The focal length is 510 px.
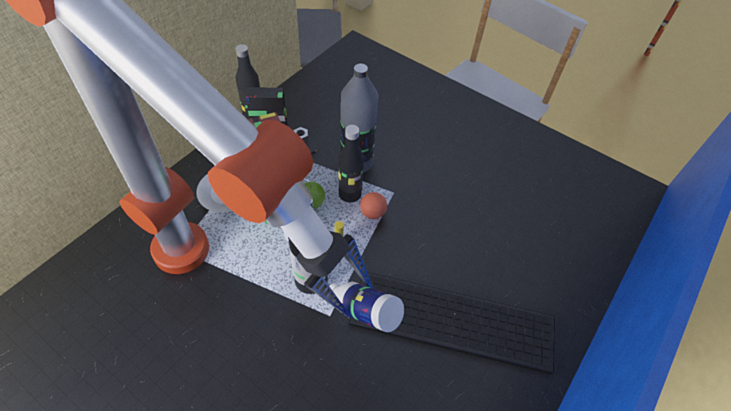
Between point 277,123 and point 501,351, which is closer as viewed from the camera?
point 277,123

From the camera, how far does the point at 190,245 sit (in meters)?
1.141

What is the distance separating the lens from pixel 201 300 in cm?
111.6

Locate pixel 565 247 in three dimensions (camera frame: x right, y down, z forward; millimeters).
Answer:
(488, 102, 1240)

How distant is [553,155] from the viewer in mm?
1419

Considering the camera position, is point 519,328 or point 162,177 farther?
point 519,328

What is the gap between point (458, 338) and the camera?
1.072 meters

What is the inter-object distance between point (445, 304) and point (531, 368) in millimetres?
216

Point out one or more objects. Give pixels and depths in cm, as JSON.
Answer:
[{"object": "bottle", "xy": [370, 305], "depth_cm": 77.0}, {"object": "ball", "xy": [374, 205], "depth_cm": 121.4}]

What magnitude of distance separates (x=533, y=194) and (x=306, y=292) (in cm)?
64.5

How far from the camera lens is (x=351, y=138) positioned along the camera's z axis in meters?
1.123

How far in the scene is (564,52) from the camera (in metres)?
1.950

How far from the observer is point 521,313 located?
111.3 cm

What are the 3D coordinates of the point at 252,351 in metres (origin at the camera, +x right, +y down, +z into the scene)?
(-0.234, 0.303, 1.053)

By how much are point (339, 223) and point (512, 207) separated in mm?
459

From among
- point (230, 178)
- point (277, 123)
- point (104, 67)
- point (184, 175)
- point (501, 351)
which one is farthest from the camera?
point (184, 175)

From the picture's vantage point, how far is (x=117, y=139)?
0.831 meters

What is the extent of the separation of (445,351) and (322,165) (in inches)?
22.69
